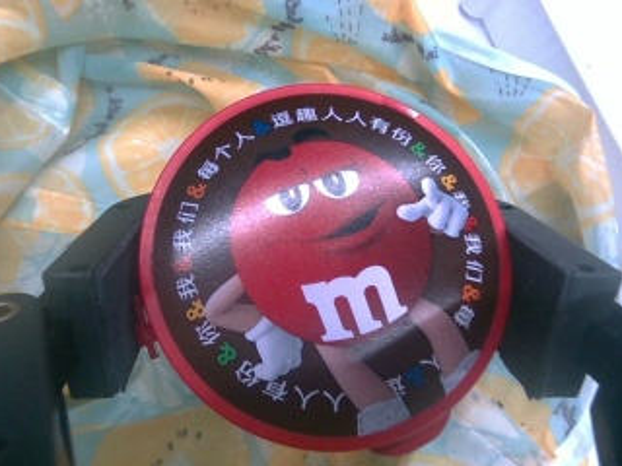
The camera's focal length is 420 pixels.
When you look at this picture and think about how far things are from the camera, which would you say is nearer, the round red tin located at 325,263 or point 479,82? the round red tin located at 325,263
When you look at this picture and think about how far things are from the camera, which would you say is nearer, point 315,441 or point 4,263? point 315,441
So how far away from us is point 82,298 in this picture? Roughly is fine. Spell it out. seven centimetres
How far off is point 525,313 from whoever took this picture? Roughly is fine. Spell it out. eight centimetres
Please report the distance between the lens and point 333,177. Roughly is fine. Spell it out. eight centimetres
